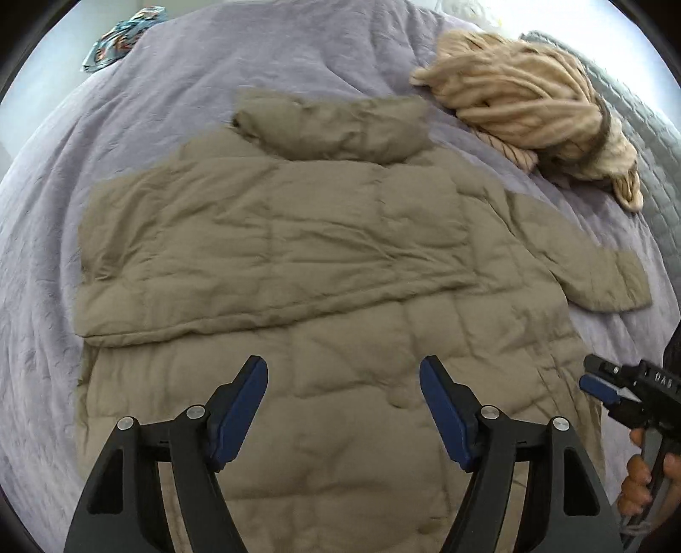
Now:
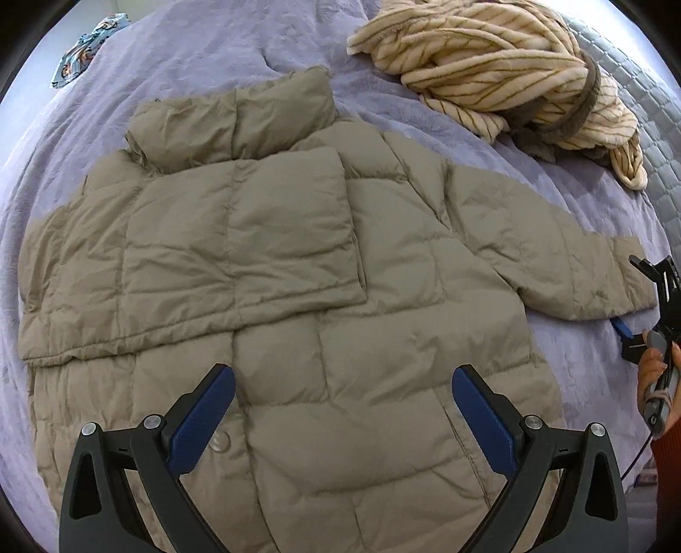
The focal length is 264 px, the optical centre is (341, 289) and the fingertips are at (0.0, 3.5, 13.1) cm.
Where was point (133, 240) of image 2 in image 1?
[283, 213]
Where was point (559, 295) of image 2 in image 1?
[585, 290]
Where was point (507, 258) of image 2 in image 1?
[552, 261]
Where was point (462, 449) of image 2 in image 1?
[548, 391]
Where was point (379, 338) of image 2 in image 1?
[493, 310]
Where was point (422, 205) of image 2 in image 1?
[499, 219]
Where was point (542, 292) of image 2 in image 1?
[575, 286]
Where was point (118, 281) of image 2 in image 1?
[269, 249]
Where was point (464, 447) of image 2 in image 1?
[548, 390]
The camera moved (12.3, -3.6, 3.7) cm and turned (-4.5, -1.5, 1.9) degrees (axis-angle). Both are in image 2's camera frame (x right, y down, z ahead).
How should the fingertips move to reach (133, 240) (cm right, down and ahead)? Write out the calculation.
In image 1: (283, 213)
Lens distortion: too large to triangulate
Depth ≈ 15.9 cm
Right of the camera ≈ -16.6 cm
Down from the camera ≈ -3.9 cm
Offset = (right, down, depth) − fingertips = (-16.6, -3.9, 15.9) − (0.0, 3.5, 13.1) = (-16.6, -7.4, 2.8) cm
Would the fingertips close on that exact spot? no
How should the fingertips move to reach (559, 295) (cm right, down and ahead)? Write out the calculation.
In image 1: (585, 290)
Lens distortion: too large to triangulate
Depth ≈ 20.5 cm
Right of the camera ≈ 22.7 cm
Down from the camera ≈ 0.6 cm
Offset = (right, down, depth) − fingertips = (22.7, 0.6, 20.5) − (0.0, 3.5, 13.1) = (22.7, -2.9, 7.4) cm
Would the fingertips close on that exact spot? no
